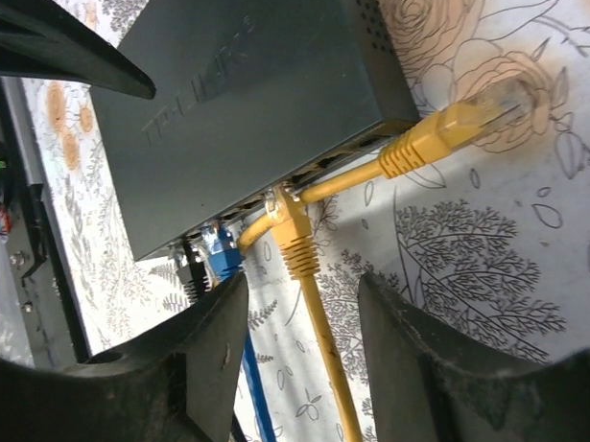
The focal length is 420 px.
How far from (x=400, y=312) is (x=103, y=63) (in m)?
0.130

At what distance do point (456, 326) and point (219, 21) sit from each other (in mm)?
135

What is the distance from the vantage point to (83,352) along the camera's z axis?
37.1cm

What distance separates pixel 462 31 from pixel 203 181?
0.107 meters

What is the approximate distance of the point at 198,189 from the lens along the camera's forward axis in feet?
0.567

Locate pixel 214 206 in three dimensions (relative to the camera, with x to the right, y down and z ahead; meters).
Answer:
(-0.032, -0.006, 0.167)

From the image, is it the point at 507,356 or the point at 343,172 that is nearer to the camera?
the point at 507,356

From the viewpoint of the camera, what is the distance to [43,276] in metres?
0.395

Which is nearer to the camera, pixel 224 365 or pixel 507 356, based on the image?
pixel 507 356

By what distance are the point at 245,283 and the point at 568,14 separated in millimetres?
116

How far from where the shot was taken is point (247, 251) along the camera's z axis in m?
0.195

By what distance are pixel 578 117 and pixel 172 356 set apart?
4.37 inches

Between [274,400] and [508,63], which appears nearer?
[508,63]

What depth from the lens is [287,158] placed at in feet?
0.453

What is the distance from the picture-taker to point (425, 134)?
116 millimetres

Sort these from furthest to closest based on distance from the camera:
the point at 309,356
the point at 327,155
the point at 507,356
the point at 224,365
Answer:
the point at 309,356 → the point at 327,155 → the point at 224,365 → the point at 507,356

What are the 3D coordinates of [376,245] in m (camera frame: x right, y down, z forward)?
(0.029, 0.009, 0.148)

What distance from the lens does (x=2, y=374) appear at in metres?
0.034

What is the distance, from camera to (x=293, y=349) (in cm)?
18.3

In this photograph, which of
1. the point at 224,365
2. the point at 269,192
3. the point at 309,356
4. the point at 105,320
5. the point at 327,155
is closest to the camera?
the point at 224,365

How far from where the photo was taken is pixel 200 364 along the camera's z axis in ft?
0.262

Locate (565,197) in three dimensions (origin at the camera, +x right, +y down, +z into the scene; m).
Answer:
(0.071, -0.006, 0.107)

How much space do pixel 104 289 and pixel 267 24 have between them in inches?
9.68
